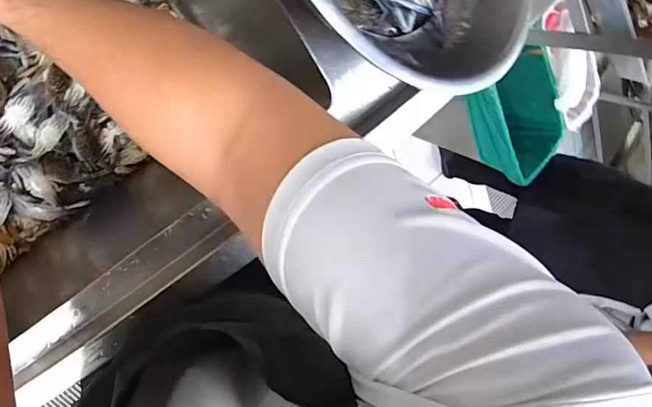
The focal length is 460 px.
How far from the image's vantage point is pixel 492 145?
1251mm

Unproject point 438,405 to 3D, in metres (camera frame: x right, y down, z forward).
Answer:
(0.048, 0.076, 0.162)

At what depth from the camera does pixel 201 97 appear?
0.776 feet

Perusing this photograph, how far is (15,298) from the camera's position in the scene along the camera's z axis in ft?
1.998

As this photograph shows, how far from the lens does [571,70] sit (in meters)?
1.189

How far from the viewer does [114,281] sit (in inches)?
17.25

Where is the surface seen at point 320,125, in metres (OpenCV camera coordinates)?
(-0.002, -0.040, 0.239)

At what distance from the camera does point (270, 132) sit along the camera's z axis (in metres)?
0.229

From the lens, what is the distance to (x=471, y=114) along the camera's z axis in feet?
4.016

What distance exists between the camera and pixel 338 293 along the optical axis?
0.638 ft

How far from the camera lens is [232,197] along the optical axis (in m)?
0.253
